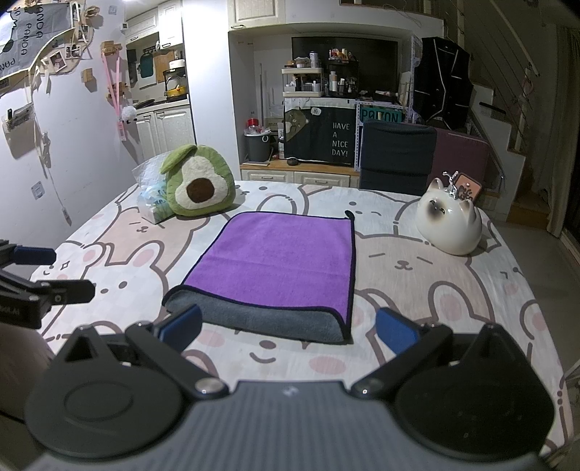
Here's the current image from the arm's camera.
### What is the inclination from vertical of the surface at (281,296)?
Approximately 89°

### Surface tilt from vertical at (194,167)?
Approximately 39°

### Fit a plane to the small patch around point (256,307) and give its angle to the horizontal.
Approximately 21°

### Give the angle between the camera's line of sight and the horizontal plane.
Approximately 34°

